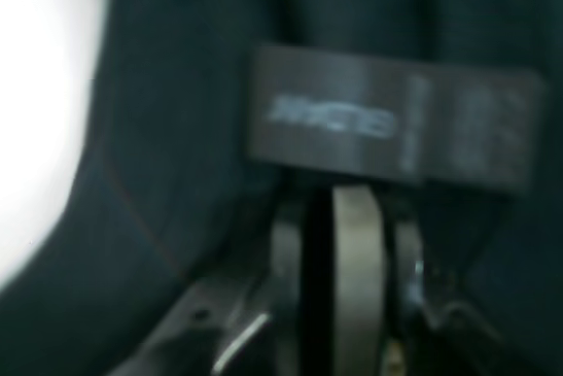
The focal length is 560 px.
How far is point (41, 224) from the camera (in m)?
0.12
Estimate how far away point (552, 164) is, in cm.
11.9
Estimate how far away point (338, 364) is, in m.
0.09
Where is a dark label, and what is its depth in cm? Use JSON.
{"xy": [389, 120], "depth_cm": 11.2}
